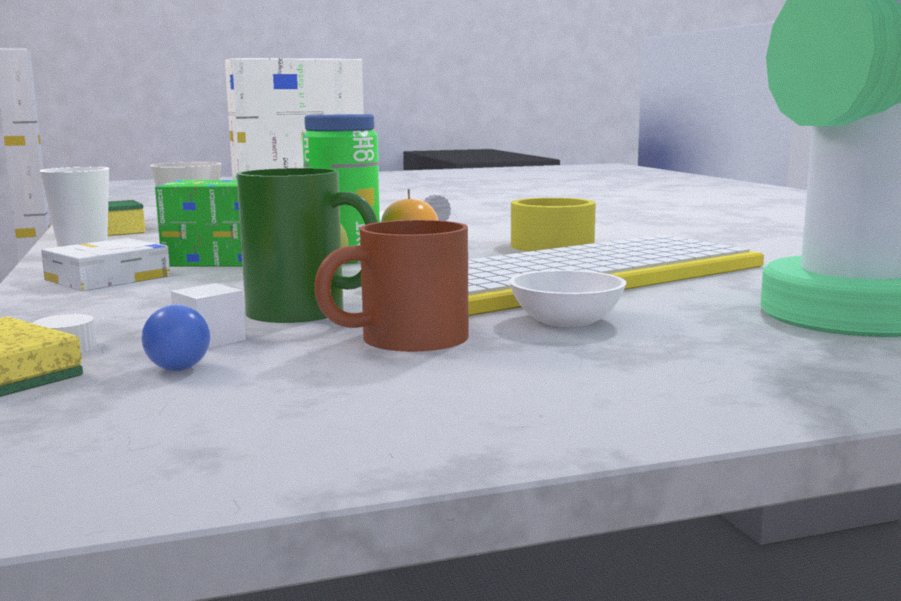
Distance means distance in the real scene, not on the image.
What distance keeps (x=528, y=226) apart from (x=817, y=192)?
351 mm

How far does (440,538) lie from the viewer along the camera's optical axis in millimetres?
371

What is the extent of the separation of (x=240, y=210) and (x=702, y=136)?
6.179 feet

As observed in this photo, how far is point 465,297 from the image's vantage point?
0.59 metres

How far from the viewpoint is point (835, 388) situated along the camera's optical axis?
495 millimetres

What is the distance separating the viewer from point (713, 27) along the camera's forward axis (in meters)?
4.09

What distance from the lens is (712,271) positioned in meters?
0.80

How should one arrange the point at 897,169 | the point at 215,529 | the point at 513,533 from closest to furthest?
the point at 215,529, the point at 513,533, the point at 897,169

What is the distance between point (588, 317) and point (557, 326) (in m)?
0.03

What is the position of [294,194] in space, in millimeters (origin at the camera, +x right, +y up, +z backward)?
(-110, 75, -632)

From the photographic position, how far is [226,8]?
3.53m

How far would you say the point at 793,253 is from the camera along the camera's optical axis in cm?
91.1

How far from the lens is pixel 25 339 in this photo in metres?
0.52

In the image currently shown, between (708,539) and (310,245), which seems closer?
(310,245)

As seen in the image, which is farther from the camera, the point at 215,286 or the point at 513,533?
the point at 215,286

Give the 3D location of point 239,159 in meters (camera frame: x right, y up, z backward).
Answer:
(-0.267, 0.179, -1.130)

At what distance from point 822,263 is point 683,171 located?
6.080 feet
